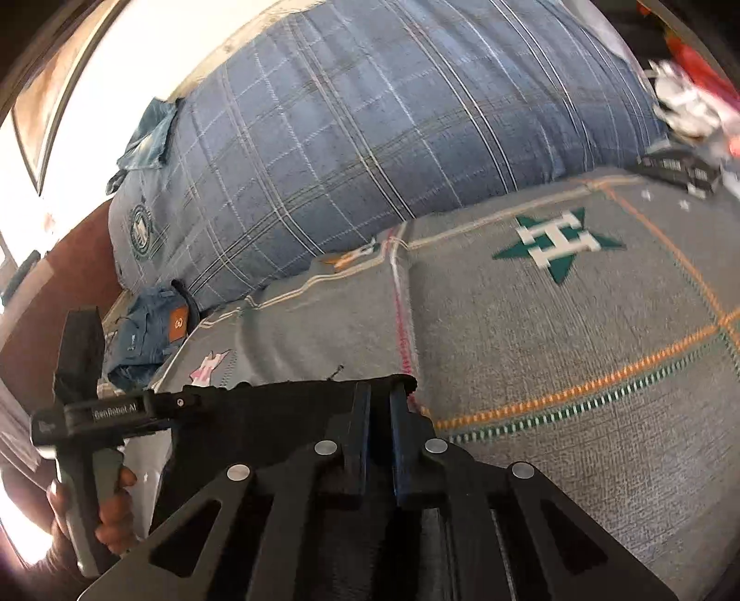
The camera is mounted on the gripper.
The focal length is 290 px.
The depth of the blue plaid duvet at pixel (393, 139) is 0.326 metres.
When the point at (210, 352) and the point at (290, 266) are compared by distance to the camera, the closer is the point at (210, 352).
The estimated depth of the point at (452, 169) from the camera is 0.332 metres.
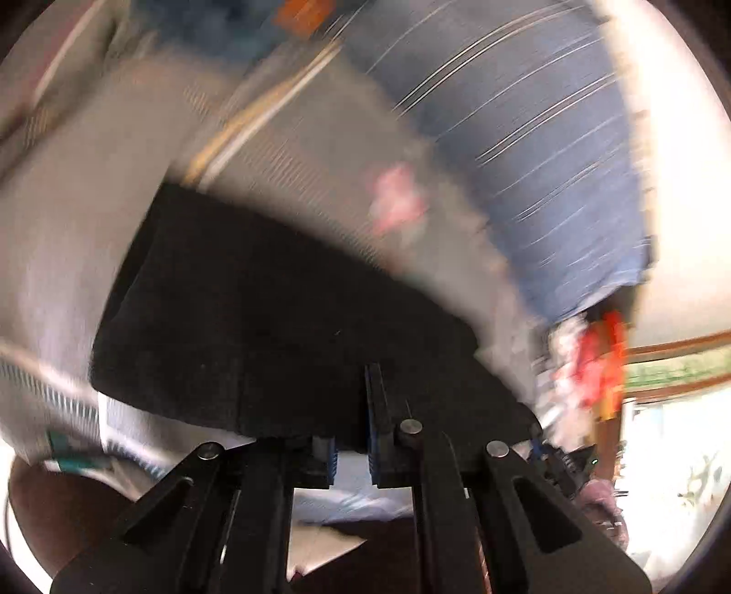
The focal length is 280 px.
The depth of the big blue checked pillow at pixel (525, 136) is 0.333 metres.
When the point at (391, 133) and the point at (552, 411) are compared by distance to the camera, the closer is the point at (391, 133).
The estimated depth of the point at (182, 122) from the camera is 0.130 metres.
